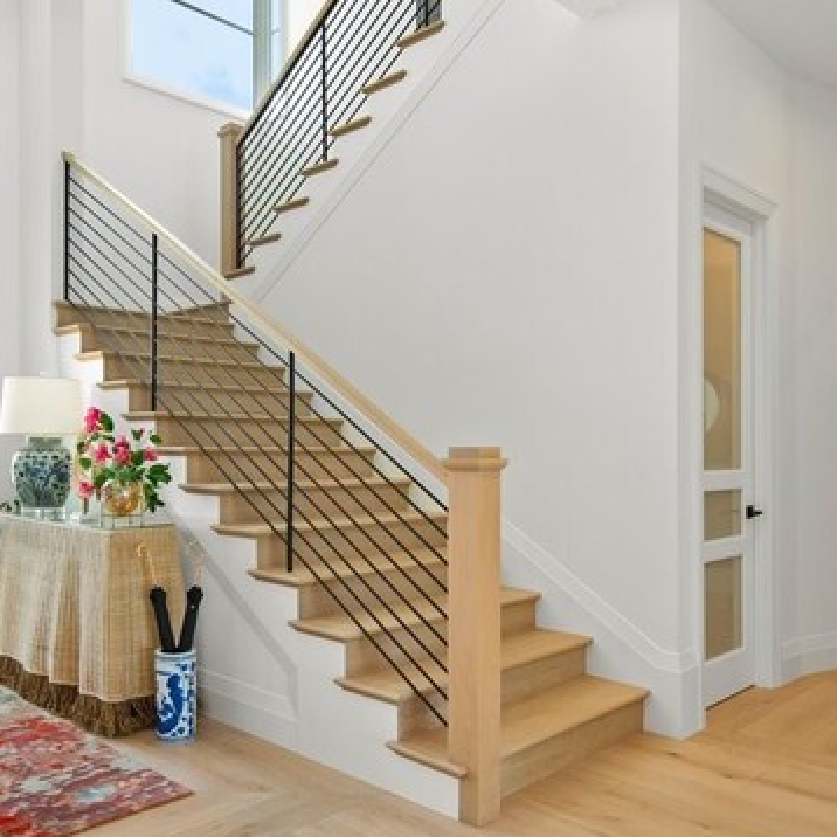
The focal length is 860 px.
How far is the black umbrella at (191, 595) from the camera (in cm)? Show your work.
Opposite edges: (198, 551), (187, 650)
Real size ≈ 39.0 cm
Size in pixels = √((198 − 187)² + (650 − 551)²) = 100 px
Depth = focal length × real size ÷ size in pixels = 860 × 39.0 ÷ 100 = 335.4 cm
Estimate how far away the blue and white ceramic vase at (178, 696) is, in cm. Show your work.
Opposite edges: (175, 652), (176, 741)
Real size ≈ 34.2 cm
Size in pixels = √((176 − 175)² + (741 − 652)²) = 89 px
Depth = focal length × real size ÷ size in pixels = 860 × 34.2 ÷ 89 = 330.5 cm
